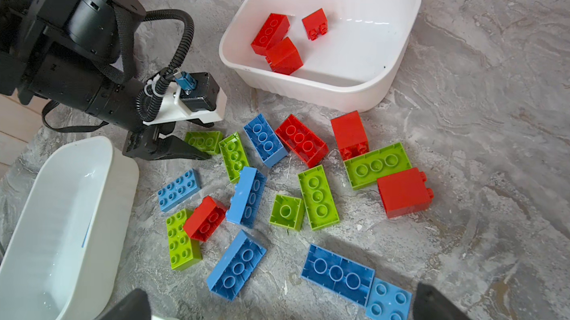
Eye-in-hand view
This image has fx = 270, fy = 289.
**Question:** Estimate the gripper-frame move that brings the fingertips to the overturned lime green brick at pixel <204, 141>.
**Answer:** Left: 10.3 centimetres, down: 7.9 centimetres and forward: 29.6 centimetres

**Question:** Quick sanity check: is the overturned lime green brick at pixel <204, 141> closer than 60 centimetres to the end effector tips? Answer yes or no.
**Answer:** Yes

